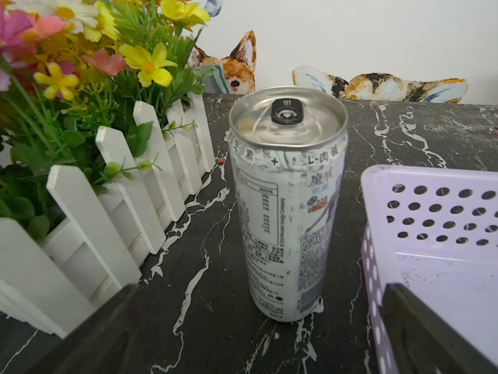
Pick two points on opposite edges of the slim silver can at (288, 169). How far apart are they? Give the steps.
Physical span ~ 14.7 cm
Opposite edges: (288, 86), (288, 321)
Span in the image = 321 - 86 = 235 px
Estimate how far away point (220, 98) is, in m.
0.48
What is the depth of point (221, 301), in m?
0.20
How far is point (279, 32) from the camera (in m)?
0.43
